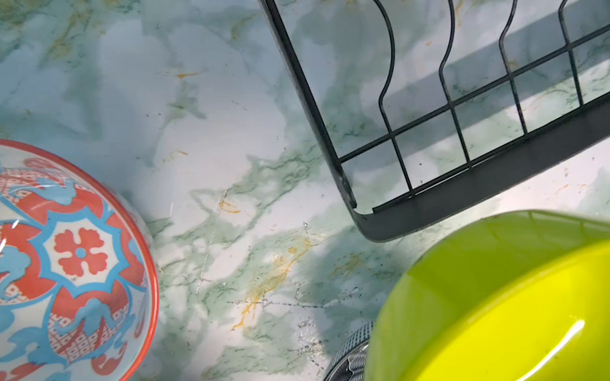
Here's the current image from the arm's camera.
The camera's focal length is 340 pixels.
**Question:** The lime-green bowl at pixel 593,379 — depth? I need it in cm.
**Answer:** Its depth is about 10.7cm.

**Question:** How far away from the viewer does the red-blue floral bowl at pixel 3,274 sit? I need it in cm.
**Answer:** Close to 21.3cm.

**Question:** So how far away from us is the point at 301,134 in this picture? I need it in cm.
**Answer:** Somewhere near 20.7cm.

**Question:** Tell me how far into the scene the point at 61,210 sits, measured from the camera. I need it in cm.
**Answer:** Roughly 21.0cm.

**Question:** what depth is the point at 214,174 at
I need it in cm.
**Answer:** About 21.4cm.

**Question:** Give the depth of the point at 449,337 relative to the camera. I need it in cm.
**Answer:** It's 6.5cm away.

